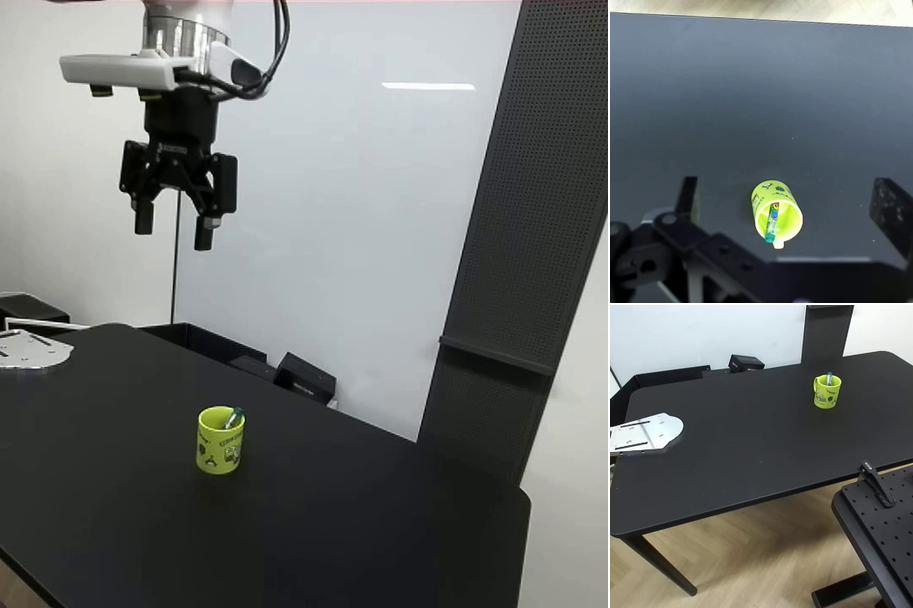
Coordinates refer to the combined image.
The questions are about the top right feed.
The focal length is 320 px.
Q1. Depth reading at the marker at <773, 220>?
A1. 60.4 cm.

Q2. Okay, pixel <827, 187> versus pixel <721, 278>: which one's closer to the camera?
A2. Pixel <721, 278>.

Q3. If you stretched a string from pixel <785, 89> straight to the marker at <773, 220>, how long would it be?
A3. 24.8 cm.

